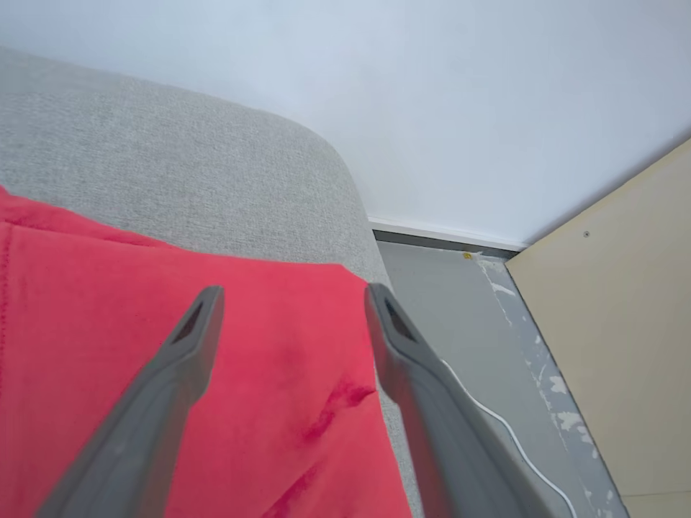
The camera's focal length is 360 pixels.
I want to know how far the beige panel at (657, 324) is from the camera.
Approx. 72.6 centimetres.

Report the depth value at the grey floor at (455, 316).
Approx. 79.5 centimetres.

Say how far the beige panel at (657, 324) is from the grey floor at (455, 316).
Approx. 37.3 centimetres.

